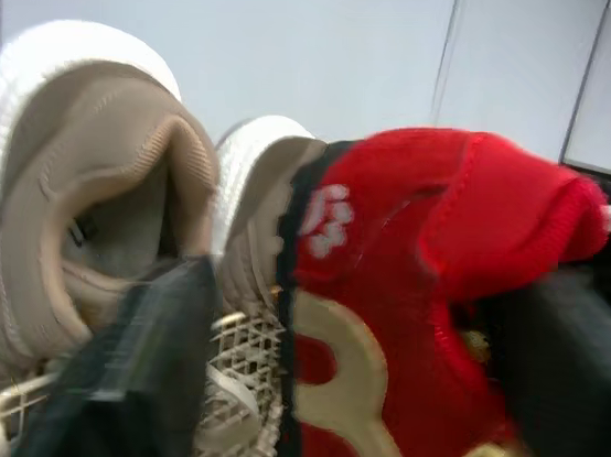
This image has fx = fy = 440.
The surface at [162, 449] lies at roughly six centimetres from the camera.
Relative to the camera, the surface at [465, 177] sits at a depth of eight centimetres.
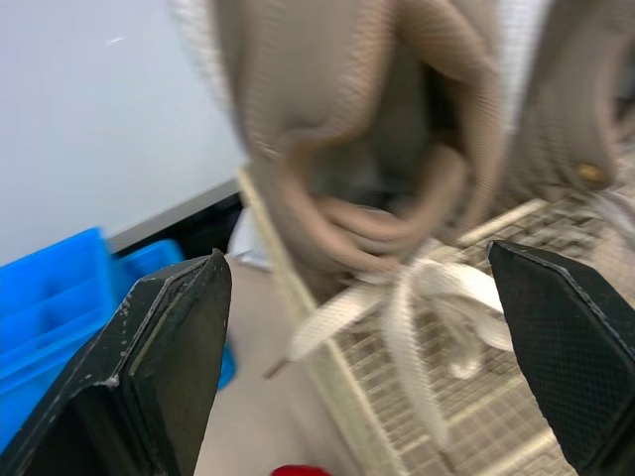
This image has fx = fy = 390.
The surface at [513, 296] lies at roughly nine centimetres from the camera.
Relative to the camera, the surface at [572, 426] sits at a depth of seven centimetres.
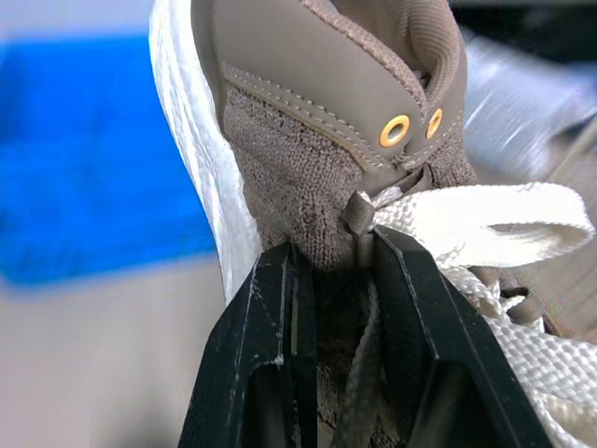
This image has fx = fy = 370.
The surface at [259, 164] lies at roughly nine centimetres from the camera.
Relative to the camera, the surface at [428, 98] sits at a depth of nine centimetres.
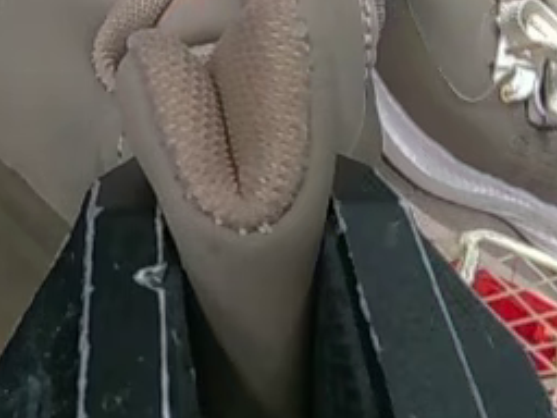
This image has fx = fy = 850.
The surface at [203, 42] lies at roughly ten centimetres from the camera.
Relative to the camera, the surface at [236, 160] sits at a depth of seven centimetres.
